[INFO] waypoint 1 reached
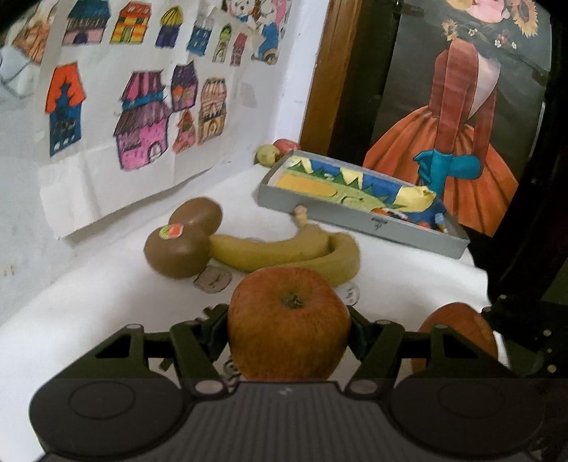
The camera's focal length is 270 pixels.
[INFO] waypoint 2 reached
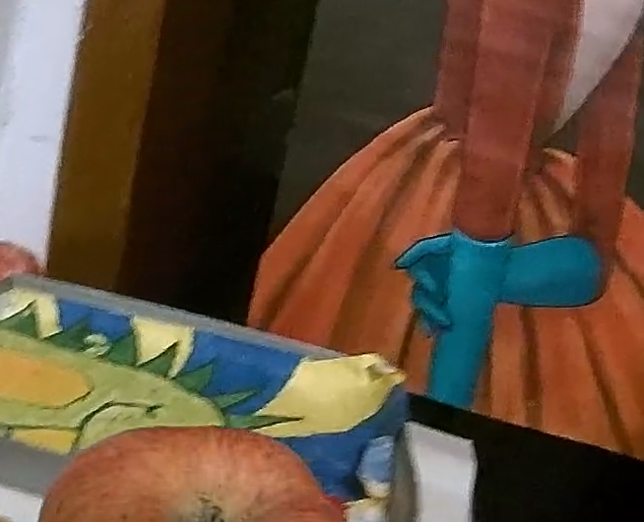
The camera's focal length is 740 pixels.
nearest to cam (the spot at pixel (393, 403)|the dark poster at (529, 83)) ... the spot at pixel (393, 403)
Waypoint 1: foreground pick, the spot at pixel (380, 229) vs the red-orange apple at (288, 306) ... the red-orange apple at (288, 306)
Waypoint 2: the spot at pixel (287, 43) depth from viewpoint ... 0.83 m
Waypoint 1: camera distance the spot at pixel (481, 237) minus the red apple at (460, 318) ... 0.68 m
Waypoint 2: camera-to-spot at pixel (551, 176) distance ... 0.84 m
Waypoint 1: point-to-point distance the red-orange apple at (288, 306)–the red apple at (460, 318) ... 0.11 m
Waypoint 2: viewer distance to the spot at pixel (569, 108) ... 0.82 m
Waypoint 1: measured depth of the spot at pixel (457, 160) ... 0.72 m
